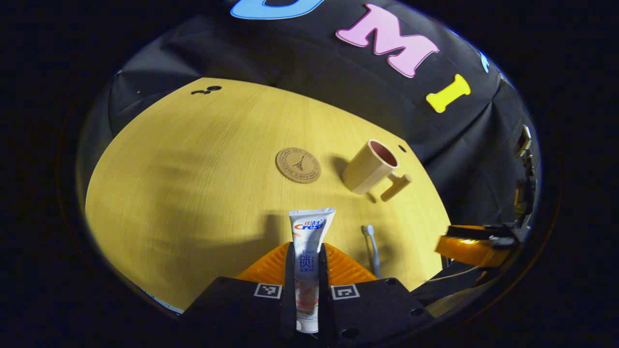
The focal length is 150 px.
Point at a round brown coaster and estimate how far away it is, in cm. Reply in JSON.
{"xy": [299, 165], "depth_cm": 29.1}
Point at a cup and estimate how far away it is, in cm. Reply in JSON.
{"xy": [372, 168], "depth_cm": 25.2}
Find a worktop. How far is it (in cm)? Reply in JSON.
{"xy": [193, 169], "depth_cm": 18.9}
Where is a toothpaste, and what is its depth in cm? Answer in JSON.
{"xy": [310, 241], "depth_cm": 12.9}
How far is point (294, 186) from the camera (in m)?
0.256
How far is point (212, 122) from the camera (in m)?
0.266
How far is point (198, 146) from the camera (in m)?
0.217
